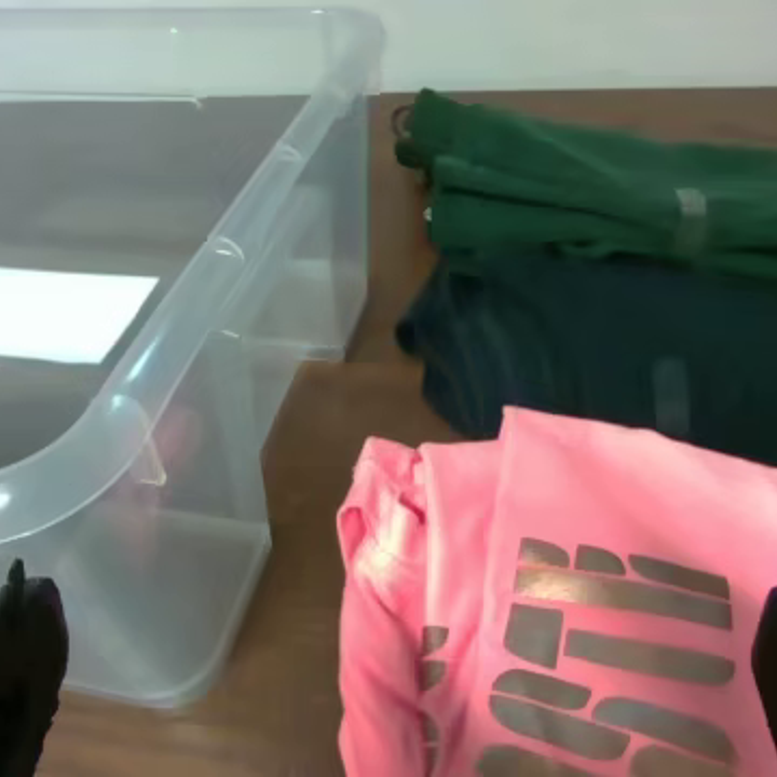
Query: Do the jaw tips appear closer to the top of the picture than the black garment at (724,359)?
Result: No.
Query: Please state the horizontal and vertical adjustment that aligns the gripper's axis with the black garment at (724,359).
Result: Shift 12.8cm to the right and 3.7cm down.
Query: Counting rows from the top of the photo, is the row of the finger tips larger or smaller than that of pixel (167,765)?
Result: The row number is smaller for the finger tips.
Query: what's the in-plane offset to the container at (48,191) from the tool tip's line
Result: I'd say 20.7cm to the left and 0.8cm up.
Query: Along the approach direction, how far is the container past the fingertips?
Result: 33.2cm ahead.
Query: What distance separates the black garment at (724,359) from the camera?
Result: It's about 28.5cm away.
